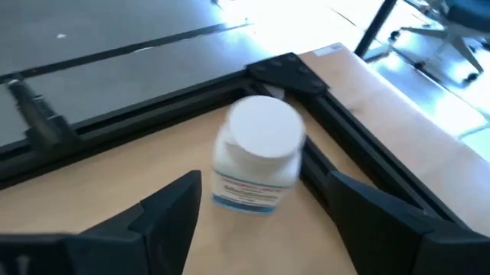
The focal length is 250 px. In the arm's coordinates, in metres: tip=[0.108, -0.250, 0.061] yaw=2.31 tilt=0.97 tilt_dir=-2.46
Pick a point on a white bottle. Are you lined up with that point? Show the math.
White bottle: at (256, 153)
Spot straight below the gripper: (251, 229)
Offset right in the image ≈ -0.006 m
Offset up in the image ≈ 0.013 m
Image right, in the arm's axes = (cos(yaw), sin(yaw)) = (cos(2.31), sin(2.31)) = (-0.674, 0.739)
Image up, in the arm's axes = (-sin(yaw), cos(yaw)) = (-0.739, -0.674)
Move = offset right × image right + offset up × image up = -0.006 × (-0.674, 0.739) + 0.013 × (-0.739, -0.674) = (-0.006, -0.013) m
Goal = tip + move = (0.108, -0.250) + (-0.006, -0.013) = (0.102, -0.263) m
Length of the move = √((-0.006)² + (-0.013)²) = 0.014 m
Lined up (within 0.02 m)? 0.014 < 0.02, so yes
